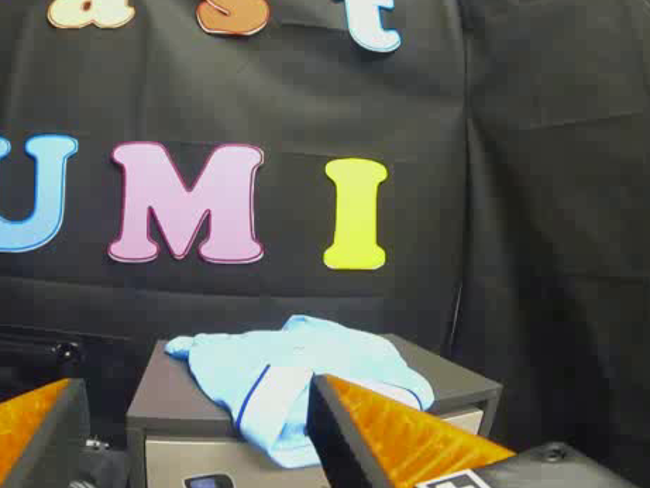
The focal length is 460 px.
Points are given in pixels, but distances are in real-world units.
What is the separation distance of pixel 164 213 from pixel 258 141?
0.298m

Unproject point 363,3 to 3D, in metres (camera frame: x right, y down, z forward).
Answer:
(0.149, -0.763, 1.145)

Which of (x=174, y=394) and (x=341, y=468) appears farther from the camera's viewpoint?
(x=174, y=394)

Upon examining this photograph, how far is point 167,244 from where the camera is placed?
0.997m

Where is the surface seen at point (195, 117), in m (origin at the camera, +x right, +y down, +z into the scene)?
(-0.298, -0.341, 1.017)

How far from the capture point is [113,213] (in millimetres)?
956

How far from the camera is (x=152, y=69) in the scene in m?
0.981

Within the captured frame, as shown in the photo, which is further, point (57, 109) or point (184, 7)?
point (184, 7)

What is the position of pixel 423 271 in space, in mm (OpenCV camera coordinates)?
(262, 85, 1198)

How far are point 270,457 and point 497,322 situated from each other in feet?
2.959

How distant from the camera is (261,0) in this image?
106.8cm

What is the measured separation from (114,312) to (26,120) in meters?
0.568

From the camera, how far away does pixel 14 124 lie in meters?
0.866

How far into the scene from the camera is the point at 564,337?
95.7 centimetres

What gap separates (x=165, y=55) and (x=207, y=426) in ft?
3.231

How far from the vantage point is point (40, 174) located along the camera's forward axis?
892 millimetres

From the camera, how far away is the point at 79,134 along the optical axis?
3.036 feet

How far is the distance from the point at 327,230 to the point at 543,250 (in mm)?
537

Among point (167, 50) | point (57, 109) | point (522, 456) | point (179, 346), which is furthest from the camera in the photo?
point (167, 50)

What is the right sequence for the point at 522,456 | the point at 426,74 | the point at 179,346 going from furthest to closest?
1. the point at 426,74
2. the point at 179,346
3. the point at 522,456

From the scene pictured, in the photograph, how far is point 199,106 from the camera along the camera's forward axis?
40.16 inches

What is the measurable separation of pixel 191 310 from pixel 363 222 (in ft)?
1.566

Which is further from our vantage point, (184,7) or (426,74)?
(426,74)
